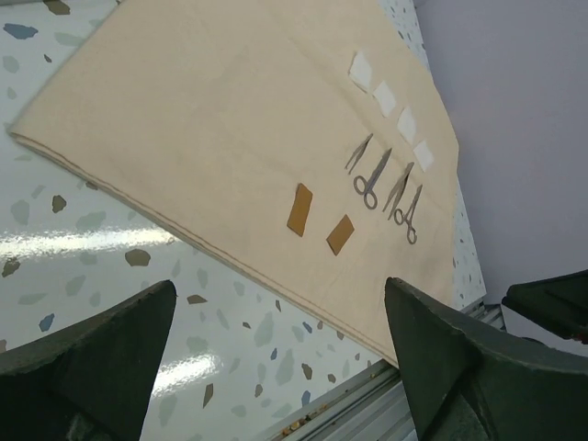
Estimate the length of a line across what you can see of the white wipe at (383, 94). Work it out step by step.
Real span: about 4.6 cm
Endpoints: (379, 85), (391, 110)
Span in the image = sqrt((391 - 379)^2 + (110 - 85)^2) = 28 px
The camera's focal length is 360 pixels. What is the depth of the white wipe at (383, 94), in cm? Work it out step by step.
Distance from the camera = focal length * real span / span in the image = 360 * 4.6 / 28 = 59.1 cm
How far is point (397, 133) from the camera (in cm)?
61.5
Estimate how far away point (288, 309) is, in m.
0.366
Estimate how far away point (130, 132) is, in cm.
28.4
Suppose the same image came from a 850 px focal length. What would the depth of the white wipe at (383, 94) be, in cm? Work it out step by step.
Distance from the camera = focal length * real span / span in the image = 850 * 4.6 / 28 = 139.6 cm
